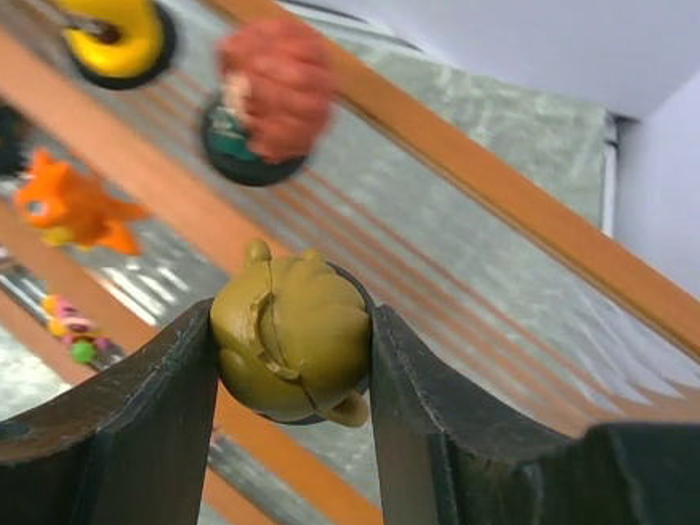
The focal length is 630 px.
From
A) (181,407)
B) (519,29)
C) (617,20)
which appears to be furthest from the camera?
(519,29)

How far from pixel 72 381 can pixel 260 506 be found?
0.544 ft

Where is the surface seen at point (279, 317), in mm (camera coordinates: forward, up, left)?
(118, -10, 13)

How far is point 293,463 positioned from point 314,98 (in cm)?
21.0

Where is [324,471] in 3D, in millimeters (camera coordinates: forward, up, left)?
(336, -110, 14)

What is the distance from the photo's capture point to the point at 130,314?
345mm

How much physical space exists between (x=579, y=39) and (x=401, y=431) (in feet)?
1.88

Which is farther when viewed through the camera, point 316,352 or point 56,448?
point 316,352

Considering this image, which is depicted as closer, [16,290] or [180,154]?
[180,154]

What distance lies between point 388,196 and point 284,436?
0.512 ft

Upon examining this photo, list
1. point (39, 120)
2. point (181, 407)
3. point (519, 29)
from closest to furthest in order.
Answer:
point (181, 407) → point (39, 120) → point (519, 29)

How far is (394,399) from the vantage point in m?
0.09

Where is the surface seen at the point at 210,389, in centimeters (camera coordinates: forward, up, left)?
(12.5, -2.5, 2.8)

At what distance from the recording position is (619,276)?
0.812 ft

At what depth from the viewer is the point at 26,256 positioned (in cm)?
34.6

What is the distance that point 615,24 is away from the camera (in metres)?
0.55

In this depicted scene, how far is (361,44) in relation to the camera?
618 millimetres

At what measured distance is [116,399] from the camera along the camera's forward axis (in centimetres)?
8.6

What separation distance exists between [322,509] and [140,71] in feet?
0.76

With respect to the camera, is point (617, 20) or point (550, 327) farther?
point (617, 20)

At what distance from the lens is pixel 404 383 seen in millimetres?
95

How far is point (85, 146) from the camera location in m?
0.23

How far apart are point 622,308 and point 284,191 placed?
138 mm
